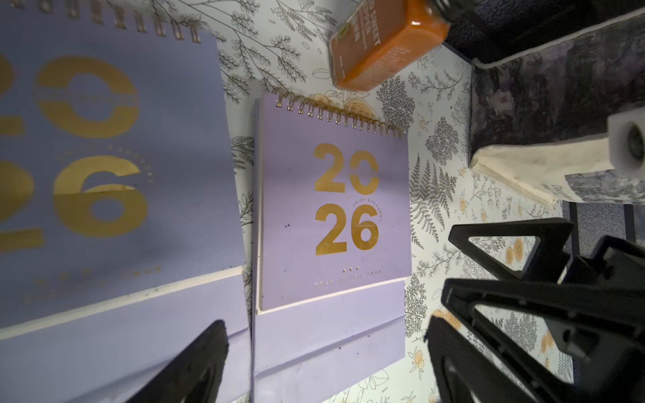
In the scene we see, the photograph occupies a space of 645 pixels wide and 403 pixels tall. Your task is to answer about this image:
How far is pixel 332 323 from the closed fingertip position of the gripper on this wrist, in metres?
0.104

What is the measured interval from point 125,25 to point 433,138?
28.8 centimetres

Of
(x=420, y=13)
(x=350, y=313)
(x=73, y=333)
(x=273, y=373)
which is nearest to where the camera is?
(x=73, y=333)

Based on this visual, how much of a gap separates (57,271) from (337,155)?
16.5 cm

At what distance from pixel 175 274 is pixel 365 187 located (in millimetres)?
147

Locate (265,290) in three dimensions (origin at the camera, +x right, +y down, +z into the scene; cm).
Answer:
(-3.8, 5.4, 14.5)

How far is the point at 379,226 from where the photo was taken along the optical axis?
20.5cm

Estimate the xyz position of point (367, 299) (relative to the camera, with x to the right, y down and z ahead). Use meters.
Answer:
(0.039, 0.086, 0.210)

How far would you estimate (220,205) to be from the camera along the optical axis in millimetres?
134

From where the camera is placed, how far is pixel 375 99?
0.756ft

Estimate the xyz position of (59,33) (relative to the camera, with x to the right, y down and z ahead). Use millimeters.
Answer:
(-122, -72, 104)

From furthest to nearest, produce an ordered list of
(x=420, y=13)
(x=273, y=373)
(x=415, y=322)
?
(x=415, y=322)
(x=273, y=373)
(x=420, y=13)

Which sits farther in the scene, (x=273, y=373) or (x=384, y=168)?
(x=384, y=168)

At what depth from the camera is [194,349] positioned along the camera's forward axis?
77mm

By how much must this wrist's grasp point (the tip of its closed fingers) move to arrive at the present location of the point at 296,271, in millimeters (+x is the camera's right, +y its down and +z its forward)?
(-20, -4, 63)

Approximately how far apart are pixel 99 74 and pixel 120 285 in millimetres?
96

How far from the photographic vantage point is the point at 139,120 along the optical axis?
117 mm

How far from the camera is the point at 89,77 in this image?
4.25 inches

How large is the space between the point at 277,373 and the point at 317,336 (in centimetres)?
3.7

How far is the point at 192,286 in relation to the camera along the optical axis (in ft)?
0.446

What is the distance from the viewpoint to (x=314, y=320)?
0.589 ft

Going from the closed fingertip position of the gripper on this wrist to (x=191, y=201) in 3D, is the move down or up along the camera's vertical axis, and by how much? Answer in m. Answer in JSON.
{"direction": "up", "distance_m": 0.050}

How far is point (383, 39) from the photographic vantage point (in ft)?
0.495

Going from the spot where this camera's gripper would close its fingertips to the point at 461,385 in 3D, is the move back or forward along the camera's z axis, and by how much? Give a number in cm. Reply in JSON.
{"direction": "back", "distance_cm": 2.4}

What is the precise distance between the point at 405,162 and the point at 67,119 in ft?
0.772

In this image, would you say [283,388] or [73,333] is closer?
[73,333]

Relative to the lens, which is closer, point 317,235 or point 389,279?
point 317,235
